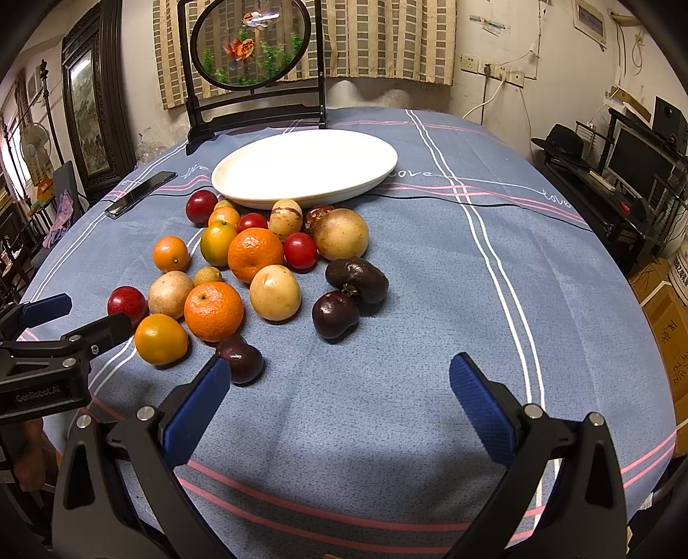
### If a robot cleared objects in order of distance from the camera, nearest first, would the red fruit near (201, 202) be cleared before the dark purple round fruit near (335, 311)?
No

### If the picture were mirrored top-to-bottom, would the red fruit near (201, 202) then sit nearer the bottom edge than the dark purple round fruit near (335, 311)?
Yes

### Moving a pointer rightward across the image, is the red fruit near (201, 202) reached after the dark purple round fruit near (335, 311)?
No

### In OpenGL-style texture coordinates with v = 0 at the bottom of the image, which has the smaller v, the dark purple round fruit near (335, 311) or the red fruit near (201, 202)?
The dark purple round fruit

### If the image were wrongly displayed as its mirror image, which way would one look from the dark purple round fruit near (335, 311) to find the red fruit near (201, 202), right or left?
Right

